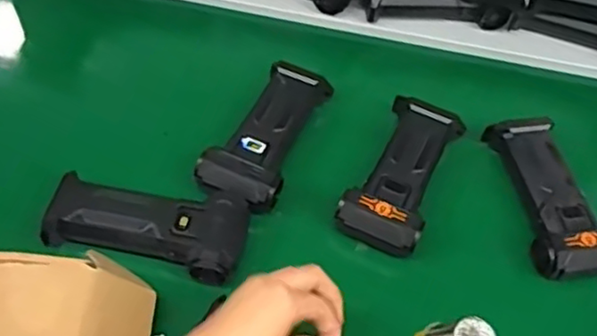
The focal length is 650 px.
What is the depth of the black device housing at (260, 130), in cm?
59.4
